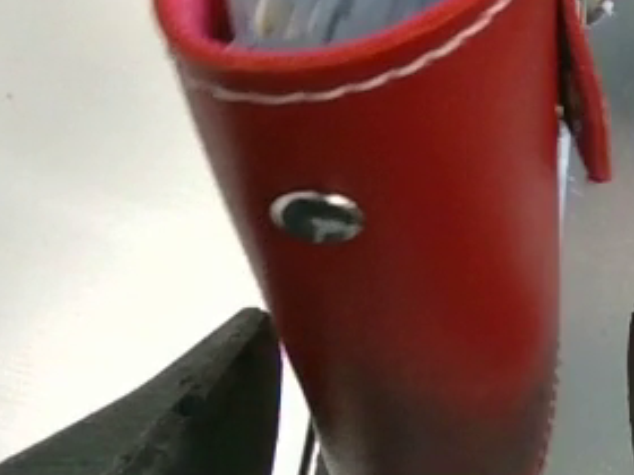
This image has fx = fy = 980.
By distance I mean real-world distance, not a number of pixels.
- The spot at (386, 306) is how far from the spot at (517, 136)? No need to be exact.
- 19 millimetres.
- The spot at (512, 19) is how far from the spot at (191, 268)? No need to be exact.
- 405 millimetres.
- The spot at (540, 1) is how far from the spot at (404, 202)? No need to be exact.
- 19 millimetres.
